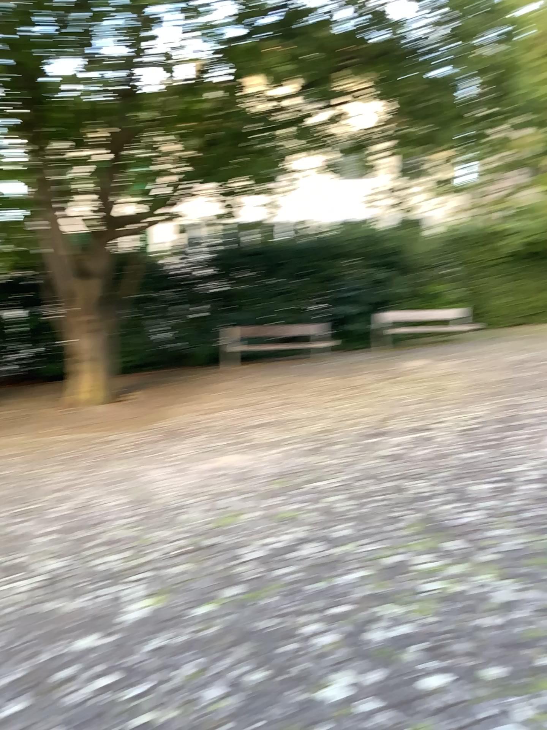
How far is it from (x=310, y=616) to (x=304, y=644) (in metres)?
0.21

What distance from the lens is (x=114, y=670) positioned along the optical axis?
2.21m

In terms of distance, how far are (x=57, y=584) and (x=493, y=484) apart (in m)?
2.62

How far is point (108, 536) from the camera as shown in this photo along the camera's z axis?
3.55 meters

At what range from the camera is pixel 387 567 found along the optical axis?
2.84 metres

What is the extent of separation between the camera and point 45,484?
4.74 meters

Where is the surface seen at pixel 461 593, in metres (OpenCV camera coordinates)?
(0.80, 0.99, 2.55)

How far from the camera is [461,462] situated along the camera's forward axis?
4.36m

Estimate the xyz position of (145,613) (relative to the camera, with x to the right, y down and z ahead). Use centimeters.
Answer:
(-55, 111, 262)

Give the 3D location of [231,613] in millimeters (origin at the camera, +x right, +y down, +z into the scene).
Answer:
(-176, 1087, 2566)

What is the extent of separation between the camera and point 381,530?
330 cm

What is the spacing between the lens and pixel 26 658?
7.70 ft

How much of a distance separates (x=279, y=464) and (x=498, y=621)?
8.60ft

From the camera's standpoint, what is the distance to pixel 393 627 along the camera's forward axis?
2330mm

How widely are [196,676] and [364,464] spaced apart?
2.62 m

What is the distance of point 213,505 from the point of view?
397 centimetres
